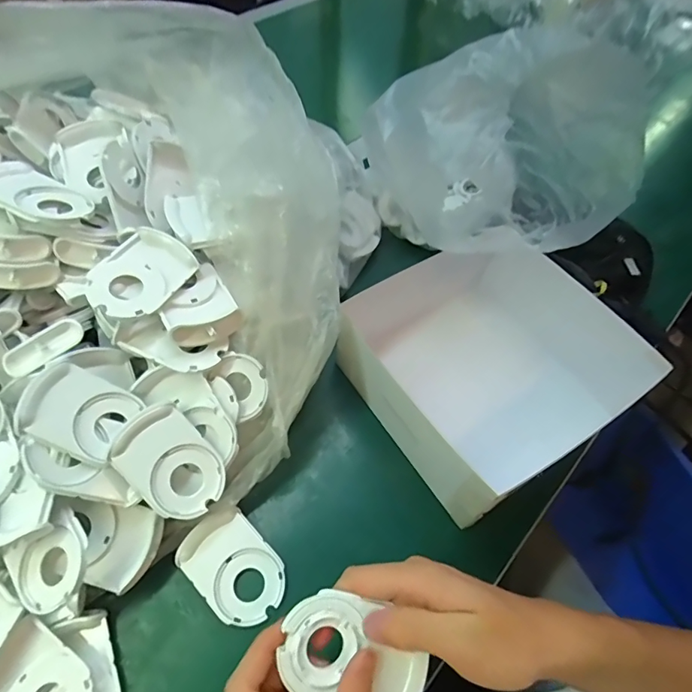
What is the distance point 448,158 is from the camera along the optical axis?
1.175 feet

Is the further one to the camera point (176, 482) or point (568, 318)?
point (568, 318)

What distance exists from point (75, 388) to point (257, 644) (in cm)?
20.9

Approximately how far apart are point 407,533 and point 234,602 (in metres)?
0.147

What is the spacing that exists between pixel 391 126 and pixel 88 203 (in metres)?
0.264

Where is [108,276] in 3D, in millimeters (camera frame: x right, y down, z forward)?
(-176, -51, 339)

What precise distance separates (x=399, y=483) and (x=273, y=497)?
0.111m

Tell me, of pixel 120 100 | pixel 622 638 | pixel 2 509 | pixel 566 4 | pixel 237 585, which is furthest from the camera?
pixel 566 4

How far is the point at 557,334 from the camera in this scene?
0.461 metres

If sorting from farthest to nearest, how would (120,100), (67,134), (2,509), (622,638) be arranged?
(120,100)
(67,134)
(2,509)
(622,638)

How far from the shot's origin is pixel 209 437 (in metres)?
0.356

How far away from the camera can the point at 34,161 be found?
41.8 cm

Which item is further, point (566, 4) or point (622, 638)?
point (566, 4)

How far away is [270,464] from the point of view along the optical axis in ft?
1.206

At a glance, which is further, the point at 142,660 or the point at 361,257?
the point at 361,257

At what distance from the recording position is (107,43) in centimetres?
47.0

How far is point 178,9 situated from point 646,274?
551 mm

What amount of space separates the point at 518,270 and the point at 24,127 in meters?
0.466

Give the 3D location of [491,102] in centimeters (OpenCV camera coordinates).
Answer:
(12.0, -20.1, 38.2)

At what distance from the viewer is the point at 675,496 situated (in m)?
1.081

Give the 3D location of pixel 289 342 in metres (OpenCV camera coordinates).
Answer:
(-0.044, -0.002, 0.355)

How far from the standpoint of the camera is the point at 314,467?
40.7 cm

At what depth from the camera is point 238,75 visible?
463mm
